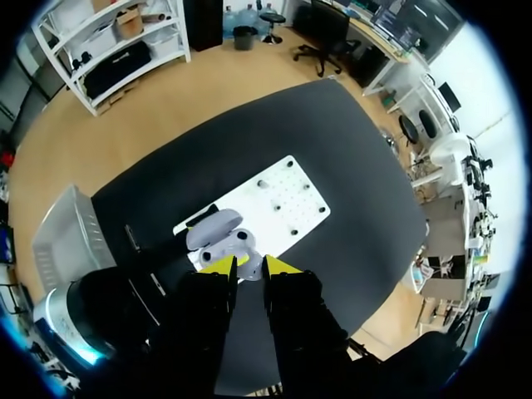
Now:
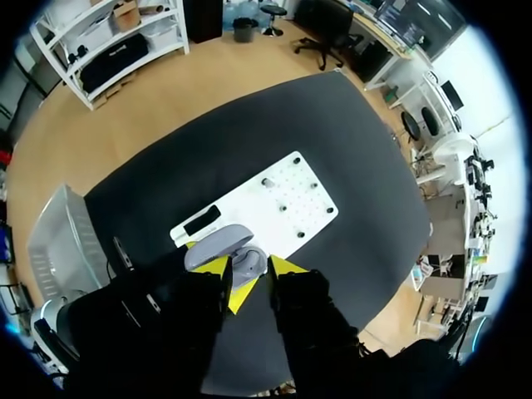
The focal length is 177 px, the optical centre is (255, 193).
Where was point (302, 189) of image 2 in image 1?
[295, 190]
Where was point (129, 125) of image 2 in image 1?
[132, 131]
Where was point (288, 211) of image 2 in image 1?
[282, 210]
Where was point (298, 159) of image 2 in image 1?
[291, 162]
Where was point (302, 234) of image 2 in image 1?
[296, 232]
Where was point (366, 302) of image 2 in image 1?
[362, 300]
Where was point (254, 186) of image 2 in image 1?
[251, 187]
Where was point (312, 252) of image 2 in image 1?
[304, 250]
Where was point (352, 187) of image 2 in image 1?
[344, 188]
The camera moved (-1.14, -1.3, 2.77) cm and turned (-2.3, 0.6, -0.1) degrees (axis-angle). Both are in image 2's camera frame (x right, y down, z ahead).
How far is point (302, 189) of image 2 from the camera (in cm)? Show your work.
Same point in image 1: (295, 190)
Lens distortion: small
Corrected for the turn = (295, 190) rotated by (2.3, -0.6, 0.1) degrees = (293, 183)
Parallax in x = 293 - 302 = -9 px, too small to triangulate
Estimated depth ≈ 33.8 cm
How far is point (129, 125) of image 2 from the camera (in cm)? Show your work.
Same point in image 1: (132, 131)
Lens distortion: too large to triangulate
Estimated depth ≈ 106.9 cm
